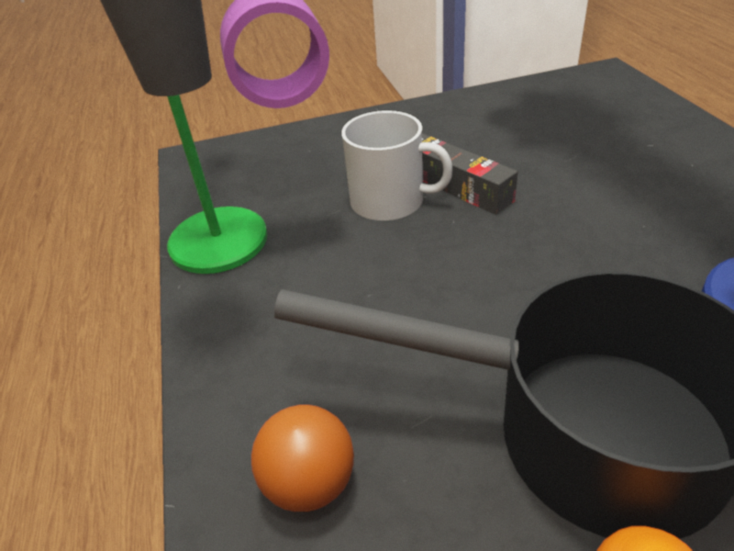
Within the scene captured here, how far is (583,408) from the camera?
0.470m

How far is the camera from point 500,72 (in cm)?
197.8

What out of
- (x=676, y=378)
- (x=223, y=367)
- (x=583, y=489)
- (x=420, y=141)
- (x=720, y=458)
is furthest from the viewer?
(x=420, y=141)

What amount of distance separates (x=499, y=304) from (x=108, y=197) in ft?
5.731

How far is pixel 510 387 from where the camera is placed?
411 mm

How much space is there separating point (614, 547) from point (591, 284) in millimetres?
193

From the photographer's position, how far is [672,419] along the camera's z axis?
0.457 m

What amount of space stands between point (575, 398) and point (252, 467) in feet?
0.855

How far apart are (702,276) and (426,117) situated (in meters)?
0.448

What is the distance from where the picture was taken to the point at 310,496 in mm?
389

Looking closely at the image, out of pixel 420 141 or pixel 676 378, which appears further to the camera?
pixel 420 141

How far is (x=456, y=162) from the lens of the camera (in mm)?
691

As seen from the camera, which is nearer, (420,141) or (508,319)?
(508,319)

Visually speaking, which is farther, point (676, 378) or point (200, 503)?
point (676, 378)

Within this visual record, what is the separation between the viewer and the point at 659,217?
0.651 meters

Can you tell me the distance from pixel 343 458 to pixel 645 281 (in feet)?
0.863

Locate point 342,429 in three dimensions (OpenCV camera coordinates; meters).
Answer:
(-0.017, 0.108, 0.414)

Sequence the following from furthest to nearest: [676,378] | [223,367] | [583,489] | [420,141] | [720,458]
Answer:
[420,141]
[223,367]
[676,378]
[720,458]
[583,489]

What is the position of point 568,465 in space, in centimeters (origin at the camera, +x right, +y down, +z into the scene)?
(12.6, 11.9, 36.9)

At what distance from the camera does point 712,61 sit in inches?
94.10

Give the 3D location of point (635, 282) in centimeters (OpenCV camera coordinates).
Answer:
(20.7, 0.5, 45.3)

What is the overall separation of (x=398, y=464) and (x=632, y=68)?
79.1 cm

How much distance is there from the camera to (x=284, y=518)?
42.6 centimetres
